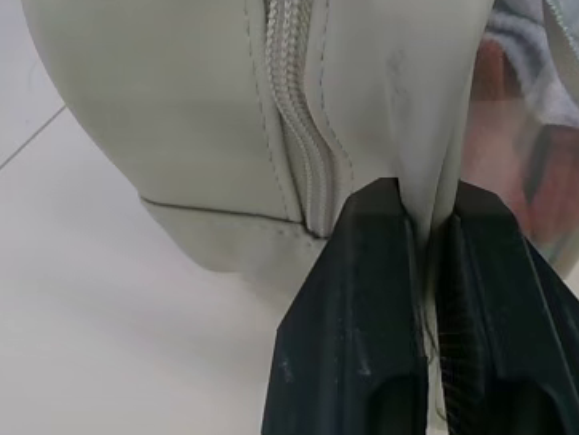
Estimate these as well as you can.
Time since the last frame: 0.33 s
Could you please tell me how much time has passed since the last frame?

It has been 0.33 s since the last frame.

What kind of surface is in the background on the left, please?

A plain white surface

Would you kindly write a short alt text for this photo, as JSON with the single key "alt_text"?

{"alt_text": "Close-up of a black gripper pinching a pale grey-green item with a zipper and stitched seams"}

Please compare point (303, 192) and point (298, 104) and say which is nearer to the camera.

Point (298, 104)

How far would I have to move to get from the zipper at pixel (287, 8) to point (435, 186) in a straight line?

Around 36 mm

From where the camera stands, is point (435, 186) or point (155, 31) closer?

Point (435, 186)

Looking at this photo, what's the depth of the zipper at pixel (287, 8)?

Around 93 mm

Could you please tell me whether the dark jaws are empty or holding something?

The dark jaws are holding a fold of pale material.

